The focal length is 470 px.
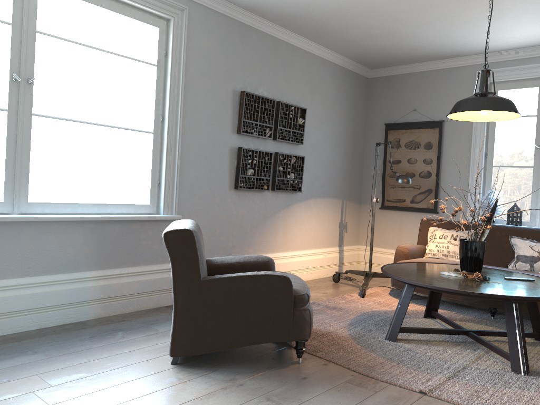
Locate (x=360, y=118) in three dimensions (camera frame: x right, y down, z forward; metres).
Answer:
(1.22, -1.09, 6.30)

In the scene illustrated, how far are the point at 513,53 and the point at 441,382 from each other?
160 inches

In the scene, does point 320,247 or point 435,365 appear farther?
point 320,247

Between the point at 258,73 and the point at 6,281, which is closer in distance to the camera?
the point at 6,281

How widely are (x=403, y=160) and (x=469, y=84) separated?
1.17 metres

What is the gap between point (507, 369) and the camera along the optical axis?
2.89 meters

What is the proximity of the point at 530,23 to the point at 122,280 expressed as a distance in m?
4.33

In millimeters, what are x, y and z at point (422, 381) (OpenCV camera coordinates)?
(857, 1023, 2634)

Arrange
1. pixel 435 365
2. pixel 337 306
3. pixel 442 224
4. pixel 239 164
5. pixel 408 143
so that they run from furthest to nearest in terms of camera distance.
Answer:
1. pixel 408 143
2. pixel 442 224
3. pixel 239 164
4. pixel 337 306
5. pixel 435 365

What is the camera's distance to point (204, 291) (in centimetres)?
267

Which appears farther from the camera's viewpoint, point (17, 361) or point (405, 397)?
point (17, 361)

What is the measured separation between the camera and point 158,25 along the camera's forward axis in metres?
3.88

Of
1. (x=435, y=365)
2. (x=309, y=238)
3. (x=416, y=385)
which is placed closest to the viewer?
(x=416, y=385)

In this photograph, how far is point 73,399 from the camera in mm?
2199

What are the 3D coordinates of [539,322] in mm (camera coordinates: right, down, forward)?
(1996, 910, 3461)

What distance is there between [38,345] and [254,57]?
3.22 metres

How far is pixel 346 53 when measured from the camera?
5637mm

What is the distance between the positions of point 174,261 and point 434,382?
63.1 inches

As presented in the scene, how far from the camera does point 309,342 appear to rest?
3.20 meters

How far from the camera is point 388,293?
15.8 feet

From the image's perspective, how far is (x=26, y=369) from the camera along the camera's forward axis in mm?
2505

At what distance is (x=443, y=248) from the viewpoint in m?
4.80

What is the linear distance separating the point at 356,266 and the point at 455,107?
3375mm
